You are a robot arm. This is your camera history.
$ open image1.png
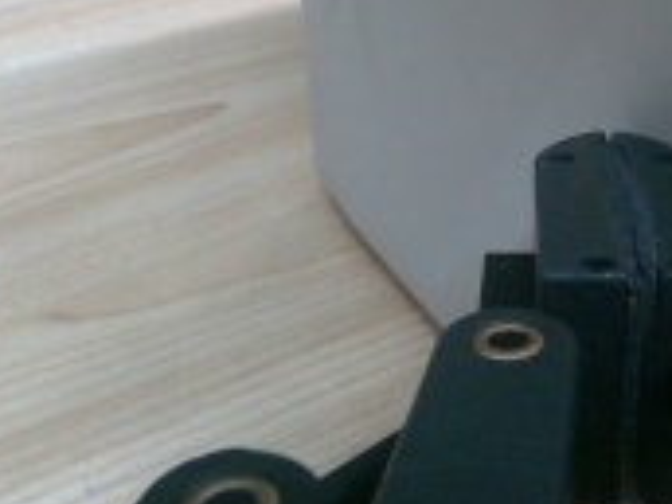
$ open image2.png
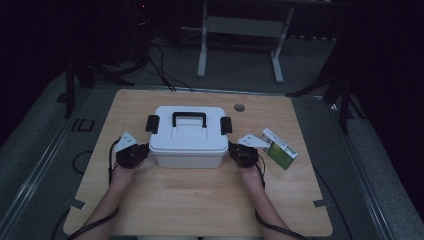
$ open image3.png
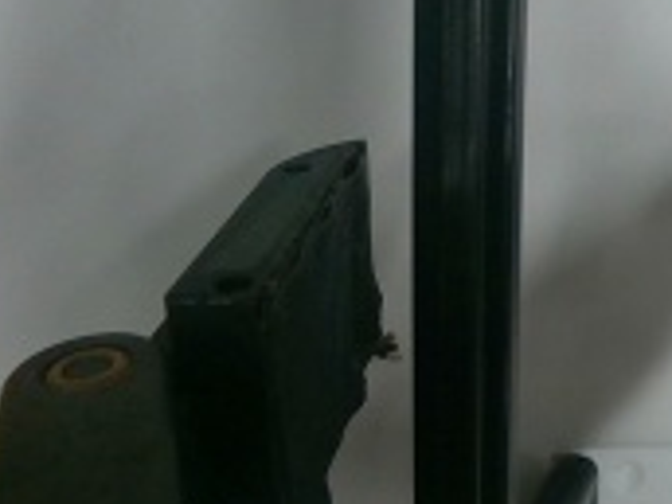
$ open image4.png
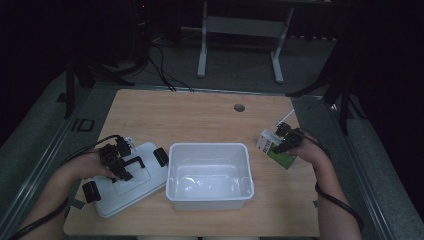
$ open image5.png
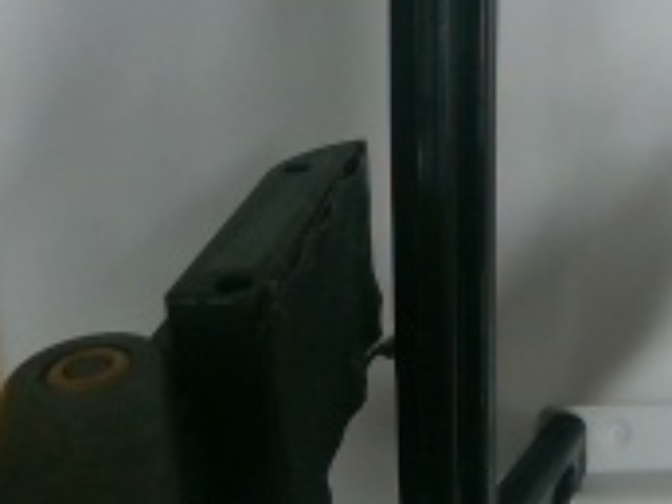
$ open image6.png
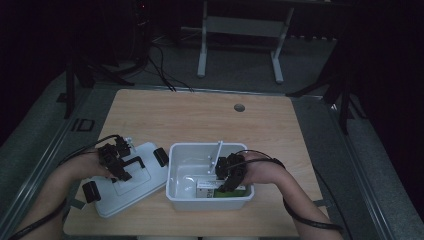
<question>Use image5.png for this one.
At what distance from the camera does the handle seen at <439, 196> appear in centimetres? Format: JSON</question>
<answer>{"value_cm": 8}</answer>
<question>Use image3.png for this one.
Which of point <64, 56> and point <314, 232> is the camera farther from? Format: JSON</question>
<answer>{"value": "point <64, 56>"}</answer>
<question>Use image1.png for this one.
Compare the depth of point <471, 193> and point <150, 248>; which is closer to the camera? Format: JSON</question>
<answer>{"value": "point <471, 193>"}</answer>
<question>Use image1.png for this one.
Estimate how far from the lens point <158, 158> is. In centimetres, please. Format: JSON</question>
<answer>{"value_cm": 22}</answer>
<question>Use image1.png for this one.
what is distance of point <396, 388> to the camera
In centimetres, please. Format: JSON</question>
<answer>{"value_cm": 17}</answer>
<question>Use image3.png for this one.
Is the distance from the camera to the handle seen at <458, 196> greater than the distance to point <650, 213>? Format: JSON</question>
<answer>{"value": false}</answer>
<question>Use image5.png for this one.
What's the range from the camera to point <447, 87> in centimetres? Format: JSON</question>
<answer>{"value_cm": 7}</answer>
